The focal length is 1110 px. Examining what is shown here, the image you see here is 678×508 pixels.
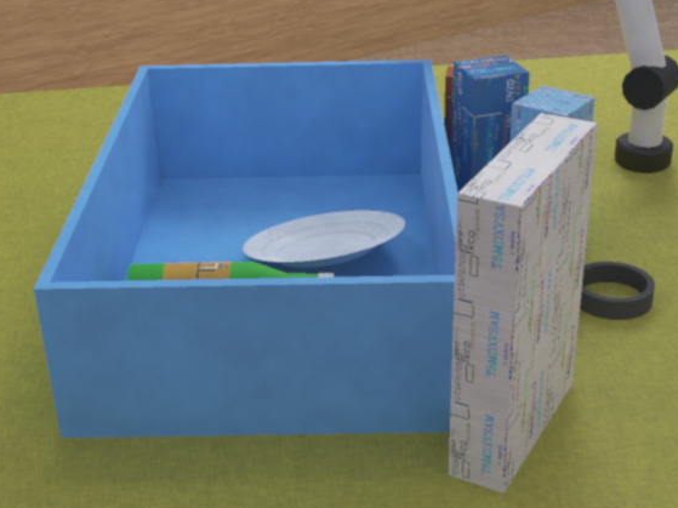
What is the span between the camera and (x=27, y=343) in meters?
1.237

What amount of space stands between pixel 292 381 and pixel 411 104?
60.7 centimetres

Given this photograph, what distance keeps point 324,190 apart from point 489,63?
11.98 inches

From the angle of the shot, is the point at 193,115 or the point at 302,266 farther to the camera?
the point at 193,115

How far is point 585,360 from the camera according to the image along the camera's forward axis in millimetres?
1183

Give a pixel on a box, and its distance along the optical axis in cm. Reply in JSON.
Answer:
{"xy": [518, 296], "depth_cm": 90.7}

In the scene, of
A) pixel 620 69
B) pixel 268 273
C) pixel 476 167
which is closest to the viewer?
pixel 268 273

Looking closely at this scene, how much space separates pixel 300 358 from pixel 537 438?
243 mm

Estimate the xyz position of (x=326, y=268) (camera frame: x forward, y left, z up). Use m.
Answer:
(1.363, 0.015, -0.018)

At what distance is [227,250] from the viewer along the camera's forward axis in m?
1.409

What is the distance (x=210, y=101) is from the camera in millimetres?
1542

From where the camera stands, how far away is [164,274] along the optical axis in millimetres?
1244

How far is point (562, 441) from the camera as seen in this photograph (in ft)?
3.495

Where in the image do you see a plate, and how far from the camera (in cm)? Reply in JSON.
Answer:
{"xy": [324, 238], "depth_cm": 141.3}

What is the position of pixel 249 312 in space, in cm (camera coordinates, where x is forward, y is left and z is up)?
(101.7, 8.2, -5.3)

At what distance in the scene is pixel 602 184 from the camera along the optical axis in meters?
1.557

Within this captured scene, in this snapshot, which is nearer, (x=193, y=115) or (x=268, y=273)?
(x=268, y=273)

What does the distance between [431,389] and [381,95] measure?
59.3 centimetres

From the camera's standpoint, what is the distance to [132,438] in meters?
1.085
